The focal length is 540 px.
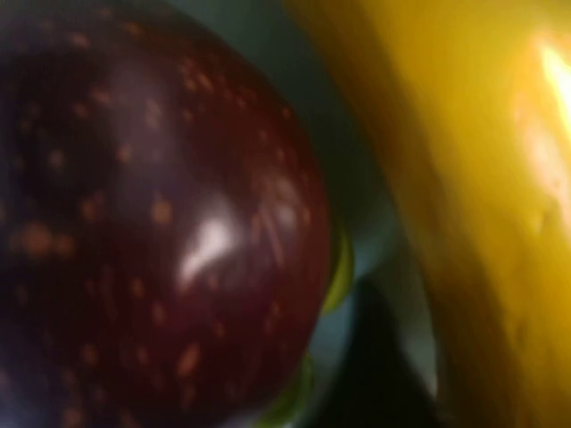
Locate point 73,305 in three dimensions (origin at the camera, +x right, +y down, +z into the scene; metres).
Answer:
(-0.021, 0.008, 0.055)

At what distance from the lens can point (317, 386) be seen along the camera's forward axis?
81mm

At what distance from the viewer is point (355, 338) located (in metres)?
0.093

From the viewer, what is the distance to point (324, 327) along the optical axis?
0.309 feet

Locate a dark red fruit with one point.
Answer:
[153, 224]

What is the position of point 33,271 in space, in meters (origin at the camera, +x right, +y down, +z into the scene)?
(-0.025, 0.005, 0.054)

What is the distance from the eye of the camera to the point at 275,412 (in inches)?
2.87

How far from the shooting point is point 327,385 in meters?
0.080

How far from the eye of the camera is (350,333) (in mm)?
94

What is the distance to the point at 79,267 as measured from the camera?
0.180 ft

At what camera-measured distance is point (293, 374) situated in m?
0.074
